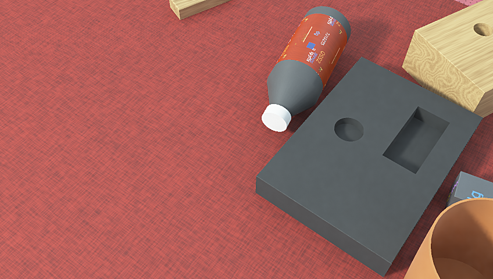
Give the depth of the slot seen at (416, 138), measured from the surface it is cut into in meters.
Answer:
~0.019 m
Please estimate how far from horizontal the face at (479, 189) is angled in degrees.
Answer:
~0°
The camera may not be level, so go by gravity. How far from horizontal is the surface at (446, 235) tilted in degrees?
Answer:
~87°
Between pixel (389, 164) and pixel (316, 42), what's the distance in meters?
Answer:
~0.167 m
